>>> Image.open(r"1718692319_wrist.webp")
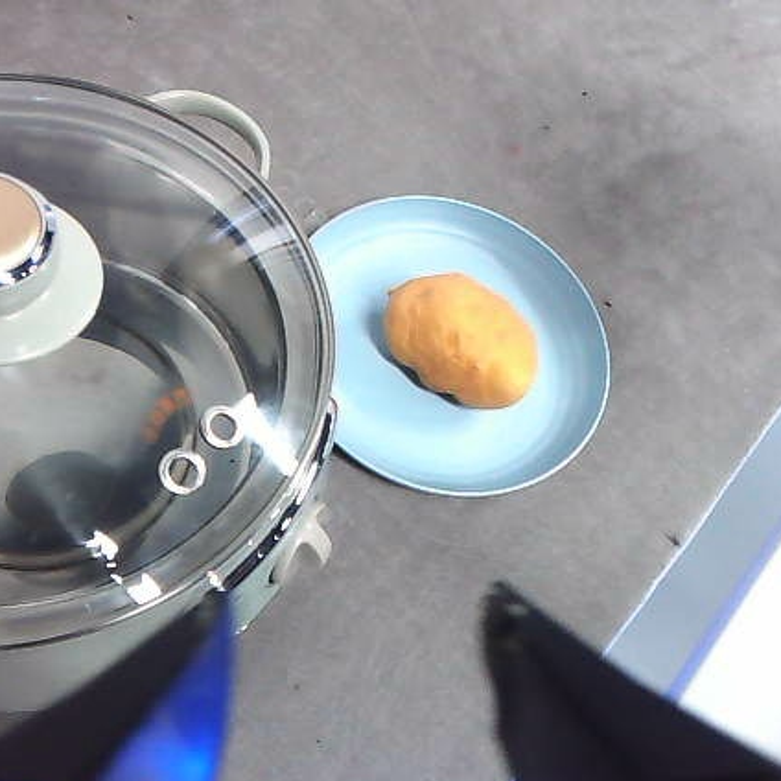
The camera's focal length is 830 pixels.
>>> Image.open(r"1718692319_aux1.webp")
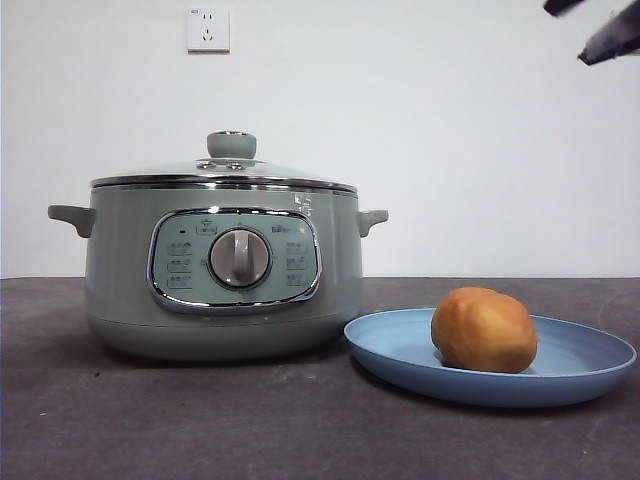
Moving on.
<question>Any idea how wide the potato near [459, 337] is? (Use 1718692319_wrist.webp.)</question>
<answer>about 6.4 cm</answer>
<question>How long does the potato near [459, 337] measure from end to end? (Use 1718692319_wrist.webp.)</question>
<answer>about 9.4 cm</answer>
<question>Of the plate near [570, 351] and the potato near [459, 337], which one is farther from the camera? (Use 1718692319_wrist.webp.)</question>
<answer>the plate</answer>
